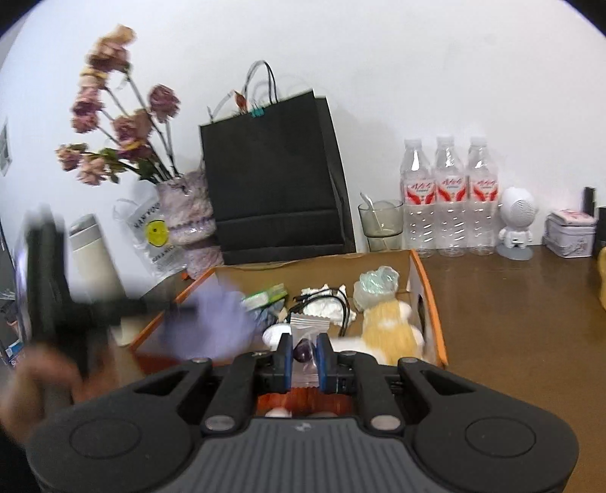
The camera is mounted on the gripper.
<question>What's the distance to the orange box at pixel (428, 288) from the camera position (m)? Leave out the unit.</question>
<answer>0.276</answer>
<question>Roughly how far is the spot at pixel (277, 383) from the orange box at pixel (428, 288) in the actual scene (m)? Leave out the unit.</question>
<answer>0.234</answer>
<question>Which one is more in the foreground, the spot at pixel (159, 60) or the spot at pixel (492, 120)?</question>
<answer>spot at pixel (492, 120)</answer>
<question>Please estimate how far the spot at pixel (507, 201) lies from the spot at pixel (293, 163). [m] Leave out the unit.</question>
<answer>0.389</answer>
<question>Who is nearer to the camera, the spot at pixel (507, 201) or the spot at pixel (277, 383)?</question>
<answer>spot at pixel (277, 383)</answer>
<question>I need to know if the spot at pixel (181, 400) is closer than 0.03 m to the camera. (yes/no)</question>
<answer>no</answer>
